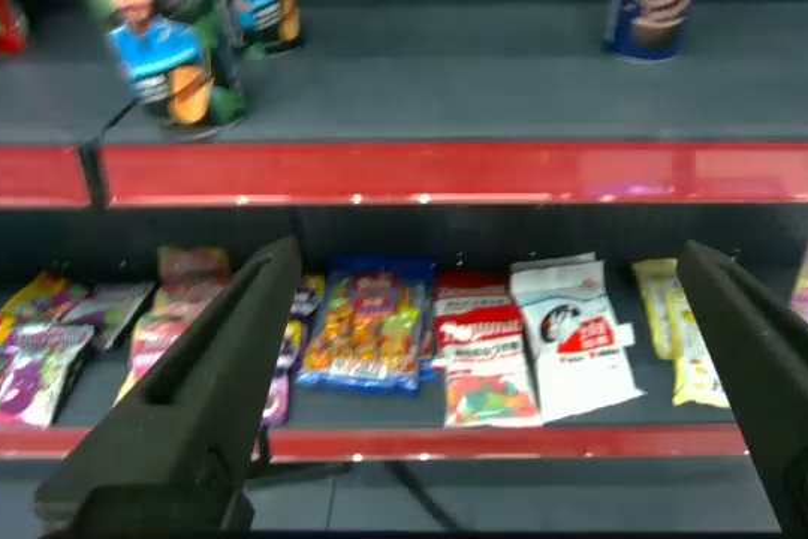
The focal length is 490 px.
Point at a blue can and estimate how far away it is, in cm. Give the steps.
Location: (644, 30)
Opposite edges: (606, 30), (681, 30)
Apparent size = 681 - 606 = 75 px
Real size ≈ 6.2 cm
Depth = focal length * real size / apparent size = 490 * 6.2 / 75 = 40.5 cm
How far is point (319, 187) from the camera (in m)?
0.34
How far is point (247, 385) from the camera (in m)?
0.09
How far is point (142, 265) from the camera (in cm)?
82.1
